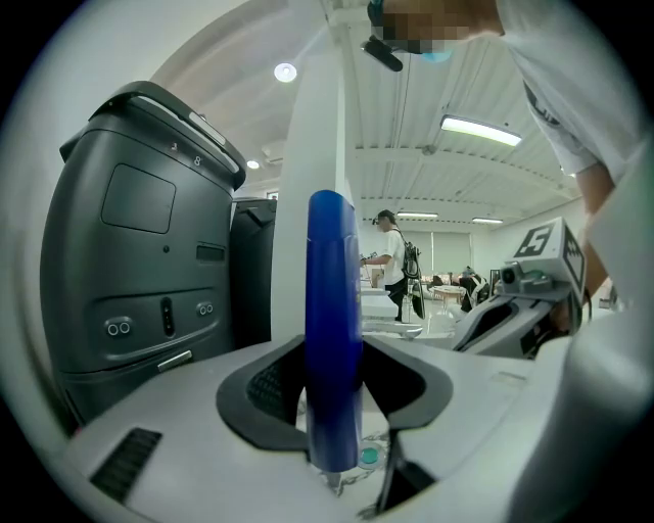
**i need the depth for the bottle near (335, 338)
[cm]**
8.4 cm

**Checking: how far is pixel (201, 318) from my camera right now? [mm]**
342 mm

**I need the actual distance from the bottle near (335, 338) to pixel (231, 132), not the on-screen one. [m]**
5.054 m

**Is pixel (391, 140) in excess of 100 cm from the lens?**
yep

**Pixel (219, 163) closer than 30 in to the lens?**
yep

